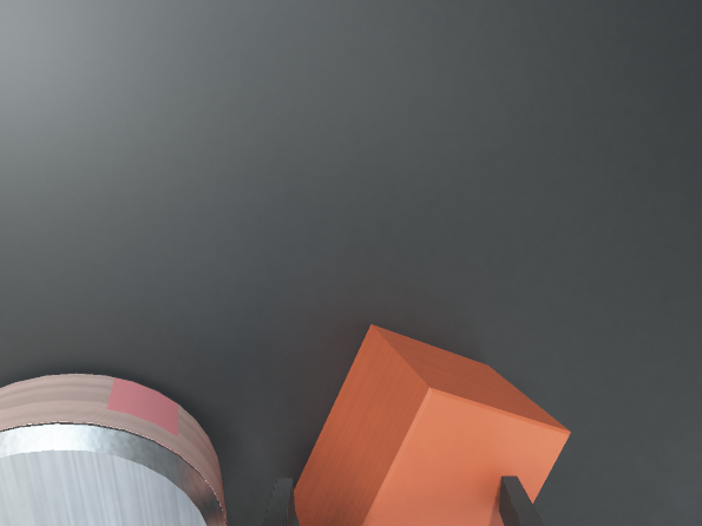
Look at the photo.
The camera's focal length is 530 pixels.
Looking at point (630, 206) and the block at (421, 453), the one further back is point (630, 206).
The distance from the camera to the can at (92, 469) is 12.3 centimeters.
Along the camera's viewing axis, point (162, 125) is 14.1 centimeters out.
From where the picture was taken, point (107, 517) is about 12.7 centimeters away.
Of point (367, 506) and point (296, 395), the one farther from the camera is point (296, 395).
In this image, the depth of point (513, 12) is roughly 16.2 centimeters.
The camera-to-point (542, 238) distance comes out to 18.6 centimeters.
